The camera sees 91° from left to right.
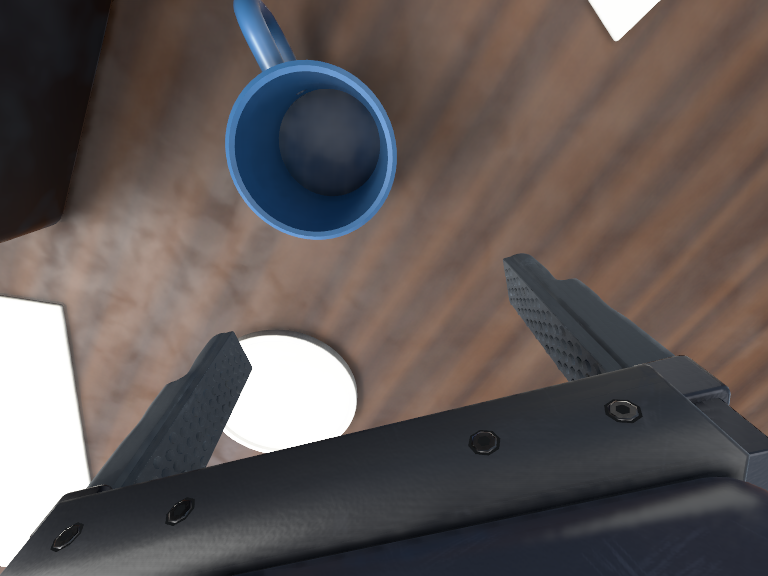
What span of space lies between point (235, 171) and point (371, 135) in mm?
101

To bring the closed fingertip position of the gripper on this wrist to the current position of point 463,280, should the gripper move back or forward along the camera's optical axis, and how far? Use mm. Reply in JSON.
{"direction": "forward", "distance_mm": 135}

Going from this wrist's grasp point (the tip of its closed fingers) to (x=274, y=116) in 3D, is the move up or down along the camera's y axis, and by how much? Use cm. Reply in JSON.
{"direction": "up", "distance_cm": 10.8}

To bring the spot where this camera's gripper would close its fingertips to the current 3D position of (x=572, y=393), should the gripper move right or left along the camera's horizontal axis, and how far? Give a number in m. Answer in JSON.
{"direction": "right", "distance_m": 0.036}

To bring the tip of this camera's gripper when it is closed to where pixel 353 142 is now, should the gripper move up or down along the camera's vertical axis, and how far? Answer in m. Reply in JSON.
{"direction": "up", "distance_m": 0.104}

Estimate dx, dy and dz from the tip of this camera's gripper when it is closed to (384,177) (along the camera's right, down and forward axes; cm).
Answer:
(0.6, -6.4, 2.4)

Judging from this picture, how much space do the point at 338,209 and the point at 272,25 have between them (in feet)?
0.315

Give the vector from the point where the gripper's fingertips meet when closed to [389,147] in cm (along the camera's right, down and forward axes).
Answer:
(0.8, -7.4, 1.4)

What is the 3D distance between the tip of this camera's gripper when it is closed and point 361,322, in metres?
0.149

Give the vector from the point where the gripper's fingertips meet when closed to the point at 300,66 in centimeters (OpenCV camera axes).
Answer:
(-2.9, -10.1, -0.1)

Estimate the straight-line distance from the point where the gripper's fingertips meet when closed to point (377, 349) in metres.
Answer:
0.163

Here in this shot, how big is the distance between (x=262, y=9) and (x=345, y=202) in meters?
0.100

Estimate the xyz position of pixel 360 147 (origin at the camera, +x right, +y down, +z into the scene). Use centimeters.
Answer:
(-1.5, -9.0, 24.4)

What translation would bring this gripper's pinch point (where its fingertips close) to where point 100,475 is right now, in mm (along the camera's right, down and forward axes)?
(-66, 36, -60)

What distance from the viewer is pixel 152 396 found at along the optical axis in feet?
1.074

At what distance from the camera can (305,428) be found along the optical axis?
1.108ft

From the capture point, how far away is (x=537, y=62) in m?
0.232

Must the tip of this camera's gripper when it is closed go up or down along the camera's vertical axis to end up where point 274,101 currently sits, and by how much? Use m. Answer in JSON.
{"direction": "up", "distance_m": 0.107}

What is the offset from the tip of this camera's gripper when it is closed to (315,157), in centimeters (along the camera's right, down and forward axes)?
(-3.9, -9.5, 9.0)

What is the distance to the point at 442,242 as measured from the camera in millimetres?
278
